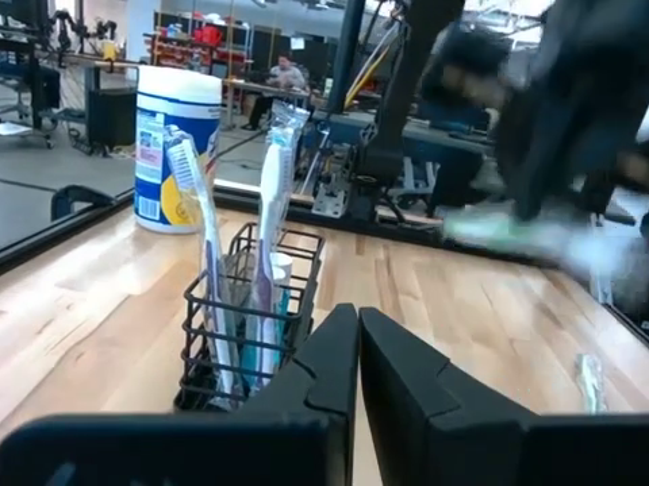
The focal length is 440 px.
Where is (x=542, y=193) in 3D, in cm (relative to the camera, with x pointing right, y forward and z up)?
(13.6, 27.5, 3.1)

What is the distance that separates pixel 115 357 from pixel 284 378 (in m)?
0.378

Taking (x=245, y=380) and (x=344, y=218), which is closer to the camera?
(x=245, y=380)

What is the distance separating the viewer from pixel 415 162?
1.167 metres

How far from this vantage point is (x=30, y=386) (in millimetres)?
337

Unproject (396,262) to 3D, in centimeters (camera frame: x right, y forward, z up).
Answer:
(11.8, 72.4, -3.2)

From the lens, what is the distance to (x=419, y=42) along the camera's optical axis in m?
0.571

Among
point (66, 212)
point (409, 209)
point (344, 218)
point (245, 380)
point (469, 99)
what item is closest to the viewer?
point (469, 99)

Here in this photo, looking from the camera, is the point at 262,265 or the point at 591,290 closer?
the point at 262,265

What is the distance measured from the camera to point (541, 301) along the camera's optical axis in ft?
2.224

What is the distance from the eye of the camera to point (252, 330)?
0.307 metres

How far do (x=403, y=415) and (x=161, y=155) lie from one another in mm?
628

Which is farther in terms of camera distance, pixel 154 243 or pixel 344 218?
pixel 344 218

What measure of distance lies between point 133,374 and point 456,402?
373 mm

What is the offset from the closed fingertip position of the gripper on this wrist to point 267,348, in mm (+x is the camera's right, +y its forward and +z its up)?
(-49, 199, -55)

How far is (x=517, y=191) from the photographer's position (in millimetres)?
281

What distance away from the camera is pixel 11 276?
480 mm

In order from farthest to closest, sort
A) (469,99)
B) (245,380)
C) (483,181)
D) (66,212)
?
(483,181) > (66,212) > (245,380) > (469,99)

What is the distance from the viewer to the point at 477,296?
0.657 metres

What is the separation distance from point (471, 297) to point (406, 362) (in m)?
0.610

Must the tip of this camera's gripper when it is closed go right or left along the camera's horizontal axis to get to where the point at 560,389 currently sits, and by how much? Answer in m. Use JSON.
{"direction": "right", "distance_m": 0.243}

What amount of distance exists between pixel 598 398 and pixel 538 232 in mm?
286

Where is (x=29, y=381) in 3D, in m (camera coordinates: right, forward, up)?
(-0.237, 0.343, -0.111)

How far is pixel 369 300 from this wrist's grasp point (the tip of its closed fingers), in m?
0.478

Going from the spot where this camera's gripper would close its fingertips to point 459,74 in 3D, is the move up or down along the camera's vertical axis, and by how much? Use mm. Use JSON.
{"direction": "up", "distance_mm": 125}

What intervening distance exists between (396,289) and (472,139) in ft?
2.330

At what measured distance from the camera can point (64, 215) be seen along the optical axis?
26.49 inches
